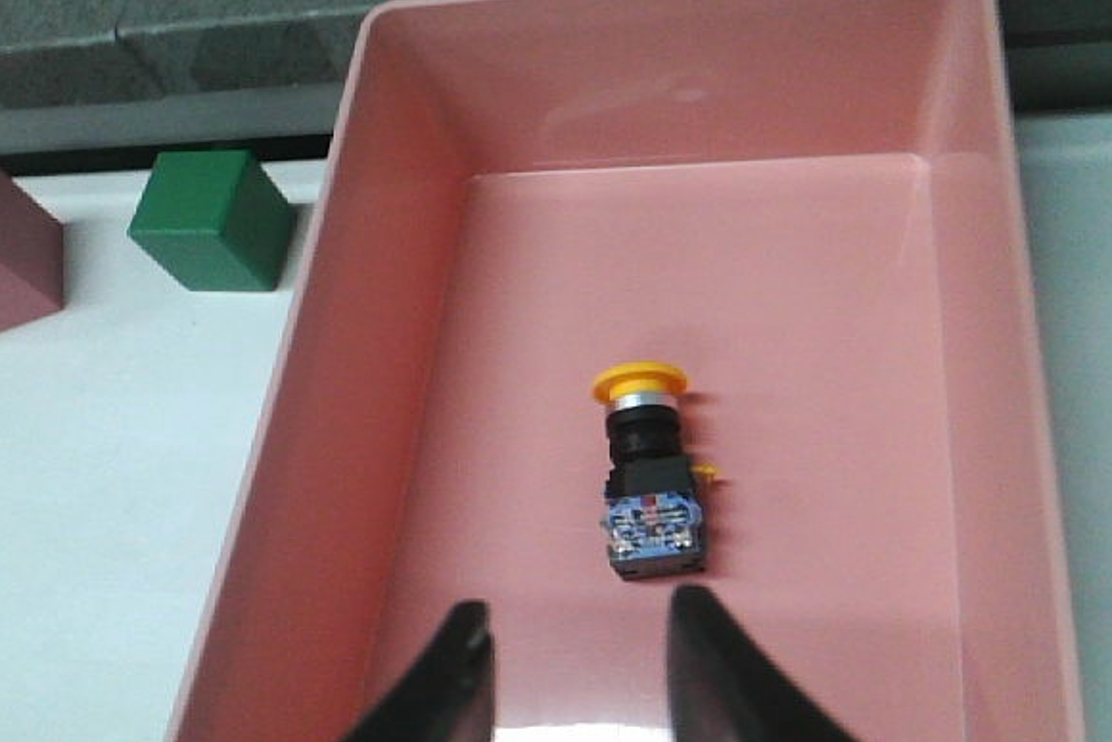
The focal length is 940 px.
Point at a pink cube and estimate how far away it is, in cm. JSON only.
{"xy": [14, 238], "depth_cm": 46.7}
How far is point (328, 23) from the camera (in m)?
0.406
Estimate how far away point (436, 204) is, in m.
0.430
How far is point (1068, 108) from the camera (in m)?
0.422
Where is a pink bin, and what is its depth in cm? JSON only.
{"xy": [742, 179], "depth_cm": 43.4}
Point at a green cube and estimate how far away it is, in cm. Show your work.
Pixel: (209, 219)
Opposite edges: (133, 220), (294, 220)
Size in pixels = 294 − 133 = 161 px
Actual size ≈ 7.3 cm
Distance from the camera = focal length × actual size ÷ size in pixels = 940 × 7.3 ÷ 161 = 42.6 cm
